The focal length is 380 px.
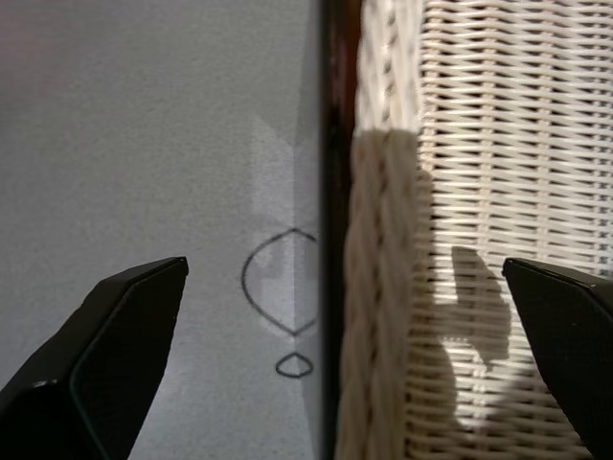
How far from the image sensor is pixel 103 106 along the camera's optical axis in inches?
22.57

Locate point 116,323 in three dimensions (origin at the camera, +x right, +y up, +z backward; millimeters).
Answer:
(-38, -18, -76)

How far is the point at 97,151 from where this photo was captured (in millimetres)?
567

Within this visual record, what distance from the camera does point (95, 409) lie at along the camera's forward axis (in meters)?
0.066

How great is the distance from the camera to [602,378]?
0.072m

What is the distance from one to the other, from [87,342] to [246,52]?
0.557m

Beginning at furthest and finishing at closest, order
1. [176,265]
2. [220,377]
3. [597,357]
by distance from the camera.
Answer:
[220,377] > [176,265] > [597,357]

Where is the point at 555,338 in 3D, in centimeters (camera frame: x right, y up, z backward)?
(5.7, -2.4, -8.4)

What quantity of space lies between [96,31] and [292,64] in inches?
12.92

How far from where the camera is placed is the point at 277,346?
0.506 meters

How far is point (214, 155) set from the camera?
539 millimetres

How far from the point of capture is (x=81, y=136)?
574mm

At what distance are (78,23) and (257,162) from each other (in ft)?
1.265

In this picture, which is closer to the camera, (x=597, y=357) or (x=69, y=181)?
(x=597, y=357)

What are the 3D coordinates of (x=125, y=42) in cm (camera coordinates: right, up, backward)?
(-27.7, 29.7, -57.8)

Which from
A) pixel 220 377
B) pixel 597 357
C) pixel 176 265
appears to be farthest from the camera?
pixel 220 377

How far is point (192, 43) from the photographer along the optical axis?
55.9cm

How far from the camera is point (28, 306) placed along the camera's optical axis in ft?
1.833

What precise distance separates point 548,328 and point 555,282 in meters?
0.011

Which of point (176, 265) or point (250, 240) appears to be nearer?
point (176, 265)

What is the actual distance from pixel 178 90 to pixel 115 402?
562 mm

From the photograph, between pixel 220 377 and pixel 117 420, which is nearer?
pixel 117 420

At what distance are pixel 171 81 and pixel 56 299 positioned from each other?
1.209 feet
